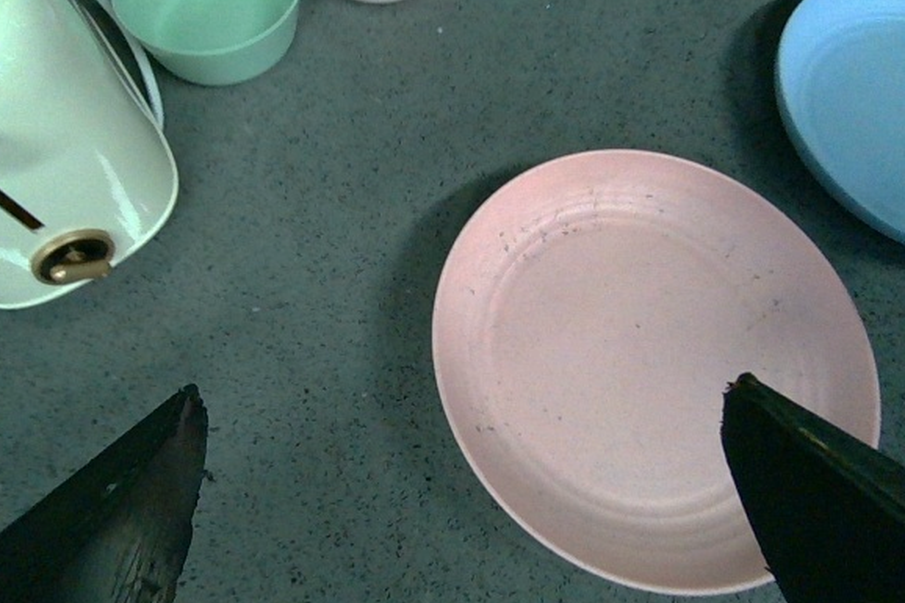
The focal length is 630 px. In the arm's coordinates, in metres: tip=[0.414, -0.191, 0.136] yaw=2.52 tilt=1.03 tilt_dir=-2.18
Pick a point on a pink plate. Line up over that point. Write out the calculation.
Pink plate: at (620, 281)
Going straight down, the gripper lands at: (420, 540)
Error right in the picture ~ 0.110 m
Error up in the picture ~ 0.132 m
Picture right, in the arm's axes = (cos(yaw), sin(yaw)) = (cos(2.52), sin(2.52)) = (-0.813, 0.582)
Picture up, in the arm's axes = (-sin(yaw), cos(yaw)) = (-0.582, -0.813)
Move = error right * picture right + error up * picture up = 0.110 * (-0.813, 0.582) + 0.132 * (-0.582, -0.813) = (-0.166, -0.043) m
New position = tip + move = (0.414, -0.191) + (-0.166, -0.043) = (0.248, -0.234) m
Distance to move = sqrt((-0.166)**2 + (-0.043)**2) = 0.171 m
Lined up to begin with (within 0.02 m)? 0.171 >= 0.02, so no
